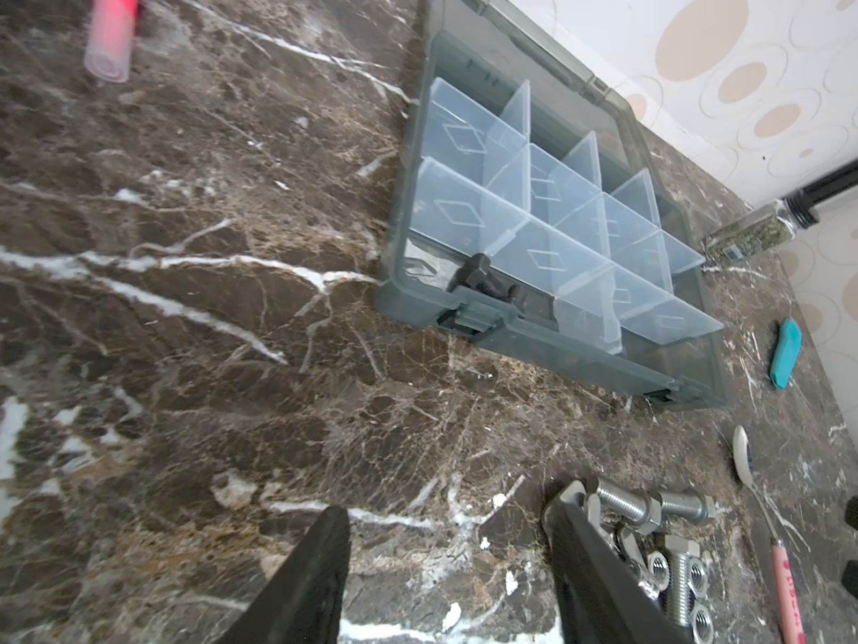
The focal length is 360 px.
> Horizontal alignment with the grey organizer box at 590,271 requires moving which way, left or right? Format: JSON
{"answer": "right"}
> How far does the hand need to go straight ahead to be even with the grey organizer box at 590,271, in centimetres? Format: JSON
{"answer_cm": 18.2}
